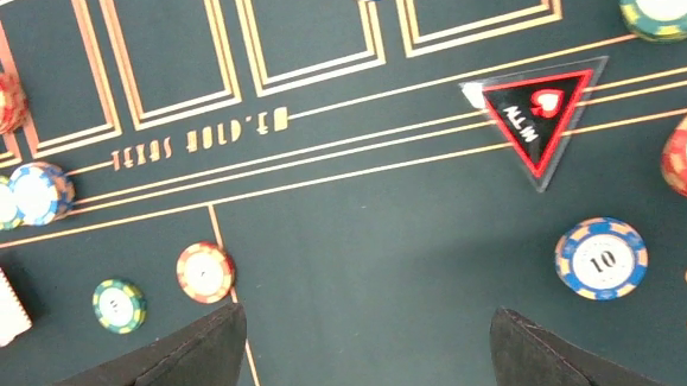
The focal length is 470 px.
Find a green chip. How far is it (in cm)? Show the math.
Location: (120, 305)
Edges: (119, 279), (119, 333)
Apparent size = 333 - 279 = 54 px
Real size ~ 4.1 cm
Depth = focal length * real size / apparent size = 470 * 4.1 / 54 = 35.7 cm
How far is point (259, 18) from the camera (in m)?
0.27
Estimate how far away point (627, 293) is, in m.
0.25
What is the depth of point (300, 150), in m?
0.28
